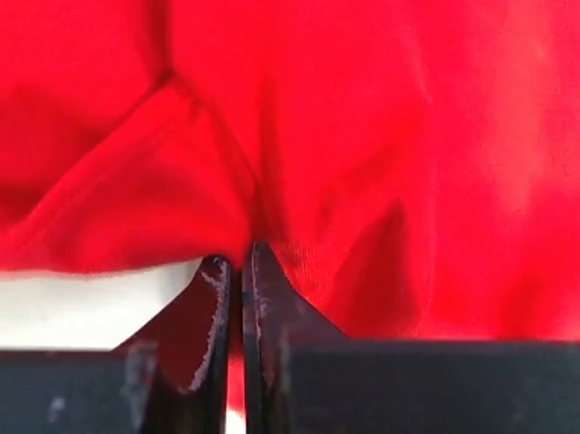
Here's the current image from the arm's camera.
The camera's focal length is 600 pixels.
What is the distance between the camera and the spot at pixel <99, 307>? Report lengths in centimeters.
Approximately 15.6 cm
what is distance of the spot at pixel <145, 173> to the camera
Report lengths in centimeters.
Approximately 13.9 cm
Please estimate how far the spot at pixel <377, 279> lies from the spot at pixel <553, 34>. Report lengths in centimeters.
Approximately 7.8 cm
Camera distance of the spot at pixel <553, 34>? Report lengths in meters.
Approximately 0.153 m
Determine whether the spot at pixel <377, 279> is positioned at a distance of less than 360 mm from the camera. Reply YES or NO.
YES
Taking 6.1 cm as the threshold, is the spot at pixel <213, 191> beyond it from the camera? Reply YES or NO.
YES
